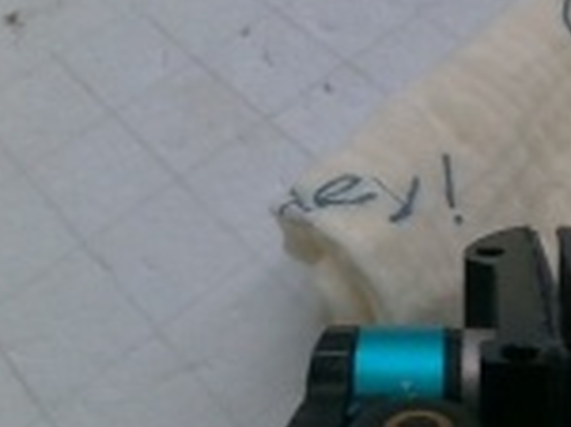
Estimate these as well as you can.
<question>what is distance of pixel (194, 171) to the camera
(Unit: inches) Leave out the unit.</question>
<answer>6.2</answer>
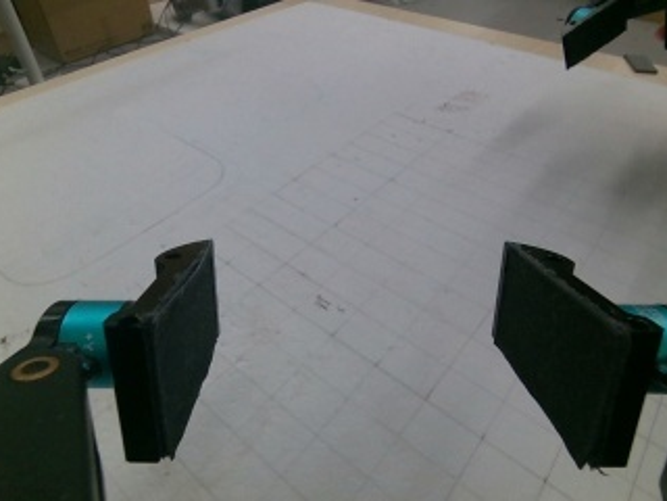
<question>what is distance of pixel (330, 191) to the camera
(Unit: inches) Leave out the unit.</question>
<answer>11.2</answer>
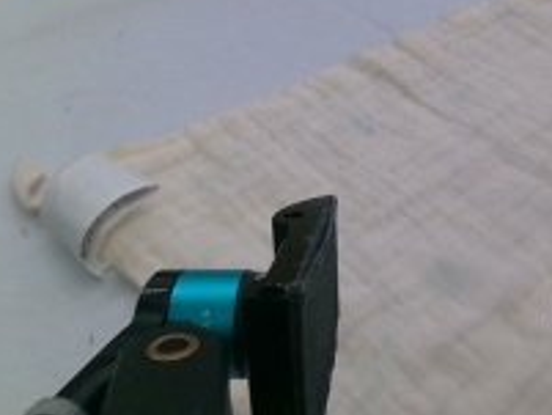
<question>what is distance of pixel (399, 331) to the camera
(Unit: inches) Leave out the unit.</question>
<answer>7.0</answer>
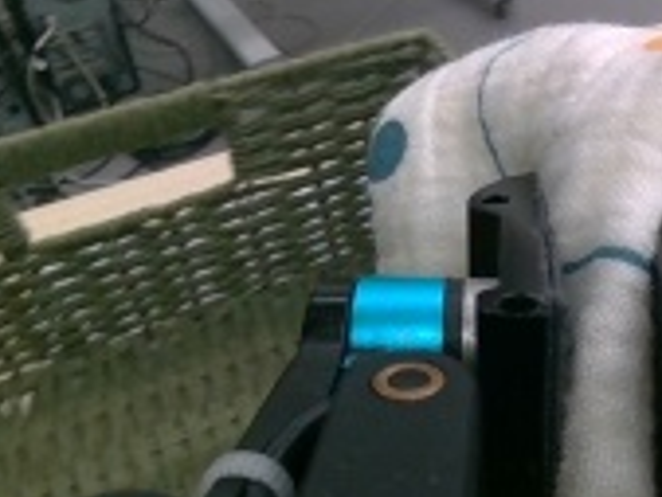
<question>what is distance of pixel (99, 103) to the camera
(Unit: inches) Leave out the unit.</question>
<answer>65.7</answer>
